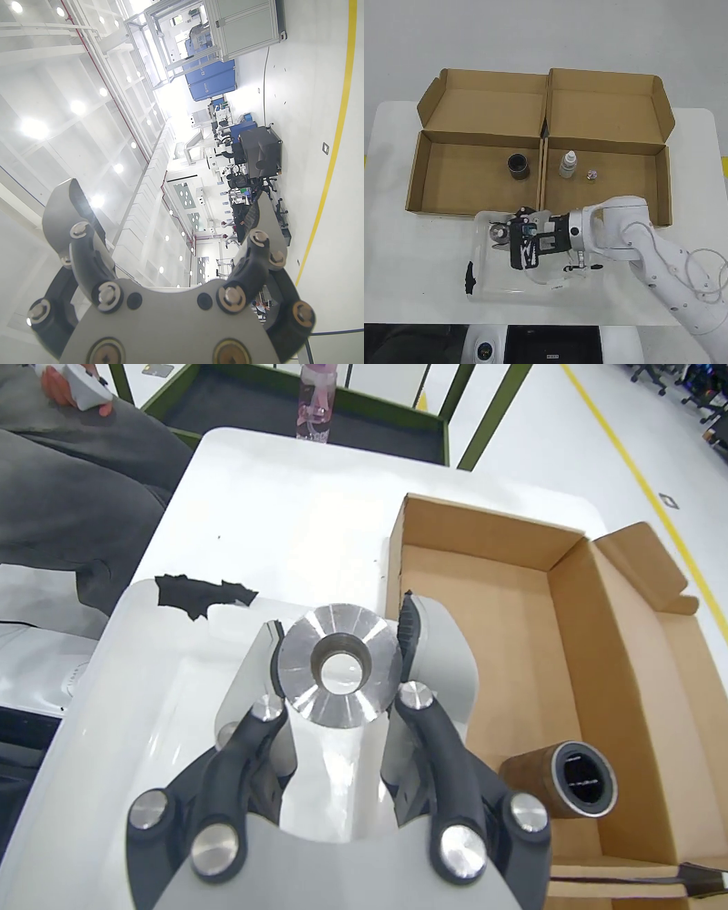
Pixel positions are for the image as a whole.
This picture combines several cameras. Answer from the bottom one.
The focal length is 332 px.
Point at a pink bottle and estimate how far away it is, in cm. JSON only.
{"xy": [317, 386], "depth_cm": 65.8}
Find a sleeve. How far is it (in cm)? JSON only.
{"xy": [563, 780], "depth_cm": 22.2}
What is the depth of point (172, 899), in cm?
5.1
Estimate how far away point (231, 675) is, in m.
0.297
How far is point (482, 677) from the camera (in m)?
0.330
